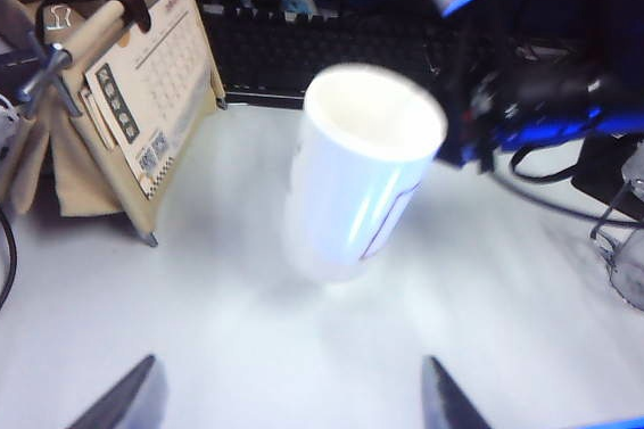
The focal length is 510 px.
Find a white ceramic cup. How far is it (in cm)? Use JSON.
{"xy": [360, 173], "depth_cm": 26.8}
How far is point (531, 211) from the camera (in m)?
0.54
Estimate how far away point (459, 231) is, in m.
0.49
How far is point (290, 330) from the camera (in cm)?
37.9
